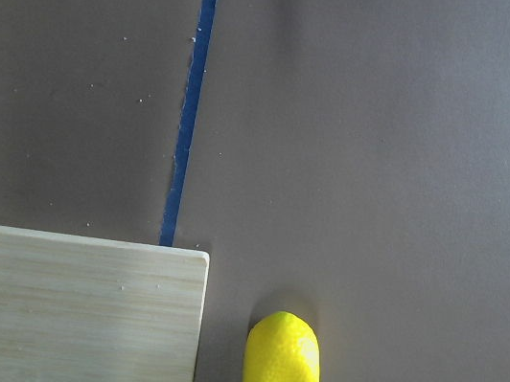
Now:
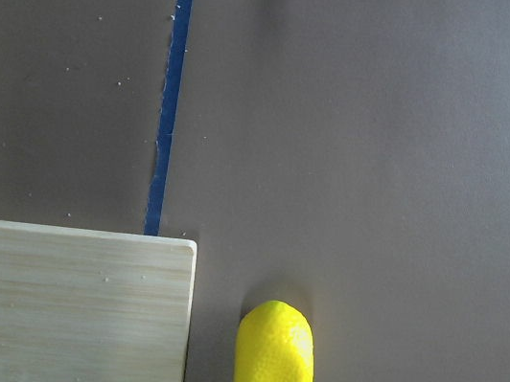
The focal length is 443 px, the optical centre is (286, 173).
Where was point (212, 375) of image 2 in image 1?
out of view
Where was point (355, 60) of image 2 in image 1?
[364, 84]
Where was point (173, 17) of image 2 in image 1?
[193, 39]
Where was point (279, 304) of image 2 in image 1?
[287, 316]
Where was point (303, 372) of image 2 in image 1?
[310, 381]
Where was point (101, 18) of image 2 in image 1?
[125, 39]
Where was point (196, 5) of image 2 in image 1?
[215, 28]
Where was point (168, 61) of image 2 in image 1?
[187, 81]
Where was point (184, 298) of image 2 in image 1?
[196, 307]
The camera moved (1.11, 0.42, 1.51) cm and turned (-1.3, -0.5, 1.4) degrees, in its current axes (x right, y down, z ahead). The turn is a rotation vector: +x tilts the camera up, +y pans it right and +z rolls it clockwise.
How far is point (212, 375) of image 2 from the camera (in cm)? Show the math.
Same point in image 1: out of view, so can't triangulate
Depth by eye ≈ 32.4 cm
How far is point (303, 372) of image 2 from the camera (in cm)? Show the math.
Same point in image 1: (310, 381)
Lens distortion: small
Without the rotation = (310, 381) rotated by (1.3, 0.5, -1.4) degrees = (319, 368)
Disparity in x = 319 - 303 = 16 px
Pixels from centre = 319 - 286 = 33 px
Depth = (focal length · move right - pixels from centre · move ahead) / disparity = (443 · 1.11 - 33 · 1.51) / 16 = (491.73 - 49.83) / 16 = 441.9 / 16 = 27.6 cm
